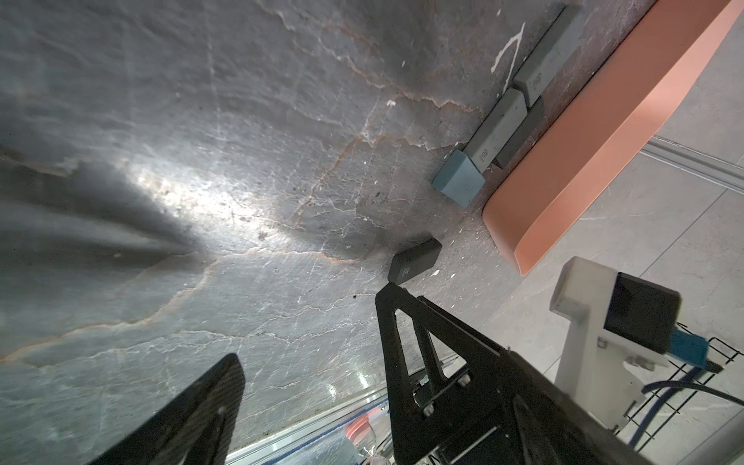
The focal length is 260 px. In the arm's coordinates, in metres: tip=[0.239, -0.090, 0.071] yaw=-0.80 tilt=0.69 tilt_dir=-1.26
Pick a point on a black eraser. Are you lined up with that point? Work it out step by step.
Black eraser: pixel (415, 262)
Spot straight below the gripper: (298, 259)
Offset right in the image ≈ 0.079 m
Offset up in the image ≈ -0.050 m
Image right, in the arm's axes = (cos(yaw), sin(yaw)) = (cos(-0.80), sin(-0.80)) = (0.697, -0.717)
Image up, in the arm's axes = (-sin(yaw), cos(yaw)) = (0.717, 0.697)
Move = offset right × image right + offset up × image up = 0.079 × (0.697, -0.717) + (-0.050) × (0.717, 0.697) = (0.019, -0.091) m
Goal = tip + move = (0.239, -0.090) + (0.019, -0.091) = (0.258, -0.181) m
Distance to move = √(0.019² + (-0.091)²) = 0.093 m
Lined up (within 0.02 m)? 0.093 ≥ 0.02, so no
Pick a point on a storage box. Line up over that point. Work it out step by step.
Storage box: pixel (603, 133)
Spot straight below the gripper: (298, 259)
Offset right in the image ≈ 0.233 m
Offset up in the image ≈ 0.012 m
Image right, in the arm's axes = (cos(yaw), sin(yaw)) = (cos(-0.80), sin(-0.80)) = (0.697, -0.717)
Image up, in the arm's axes = (-sin(yaw), cos(yaw)) = (0.717, 0.697)
Move = offset right × image right + offset up × image up = 0.233 × (0.697, -0.717) + 0.012 × (0.717, 0.697) = (0.171, -0.159) m
Goal = tip + move = (0.239, -0.090) + (0.171, -0.159) = (0.410, -0.249) m
Distance to move = √(0.171² + (-0.159)²) = 0.233 m
Already lined up (within 0.02 m)? 0.233 ≥ 0.02, so no
